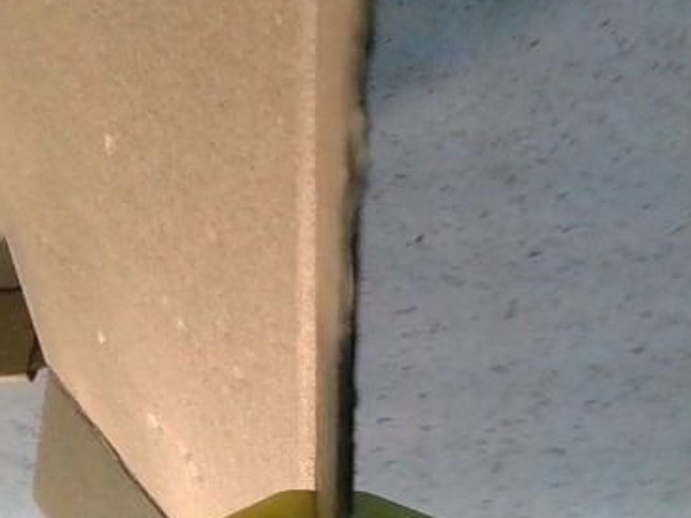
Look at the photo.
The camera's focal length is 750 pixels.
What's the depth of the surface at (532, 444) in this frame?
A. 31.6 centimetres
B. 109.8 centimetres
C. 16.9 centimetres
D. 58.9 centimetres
A. 31.6 centimetres
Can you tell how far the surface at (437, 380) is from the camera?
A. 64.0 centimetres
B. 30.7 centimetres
B. 30.7 centimetres
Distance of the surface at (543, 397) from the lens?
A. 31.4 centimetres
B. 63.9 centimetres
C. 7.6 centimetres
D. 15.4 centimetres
A. 31.4 centimetres
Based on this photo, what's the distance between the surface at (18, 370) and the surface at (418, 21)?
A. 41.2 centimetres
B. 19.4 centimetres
B. 19.4 centimetres
